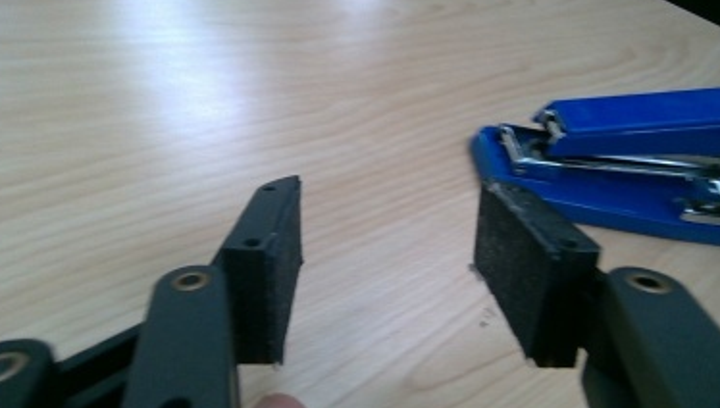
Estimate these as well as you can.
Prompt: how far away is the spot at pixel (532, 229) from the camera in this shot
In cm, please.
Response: approximately 8.0 centimeters

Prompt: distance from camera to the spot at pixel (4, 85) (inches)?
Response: approximately 6.8 inches

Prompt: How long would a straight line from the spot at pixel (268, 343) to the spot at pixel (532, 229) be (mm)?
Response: approximately 54 millimeters

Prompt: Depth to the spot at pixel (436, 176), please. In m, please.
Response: approximately 0.191 meters

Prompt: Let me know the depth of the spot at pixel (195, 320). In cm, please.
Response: approximately 6.0 centimeters

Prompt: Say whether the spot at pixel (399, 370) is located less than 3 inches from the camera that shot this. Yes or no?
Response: no

